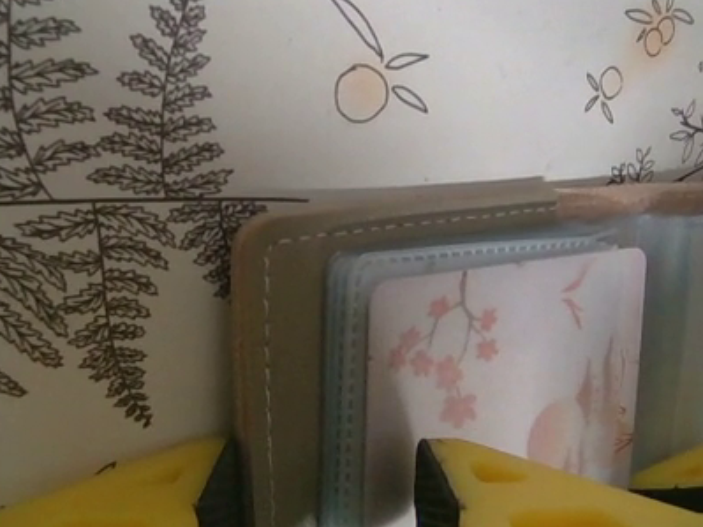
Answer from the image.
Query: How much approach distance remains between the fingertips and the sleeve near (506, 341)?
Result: 0.015 meters
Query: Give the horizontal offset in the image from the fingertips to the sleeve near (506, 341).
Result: right: 0.026 meters
